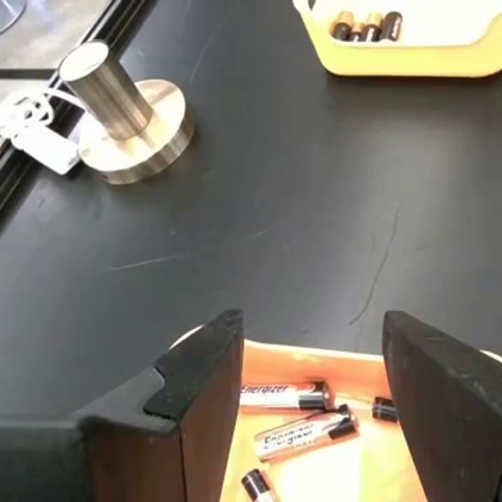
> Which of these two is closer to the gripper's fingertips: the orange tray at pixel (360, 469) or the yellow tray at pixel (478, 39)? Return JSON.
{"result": "orange tray"}
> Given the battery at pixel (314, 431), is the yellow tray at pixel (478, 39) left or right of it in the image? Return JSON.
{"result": "right"}
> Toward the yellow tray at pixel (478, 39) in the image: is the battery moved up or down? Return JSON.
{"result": "up"}
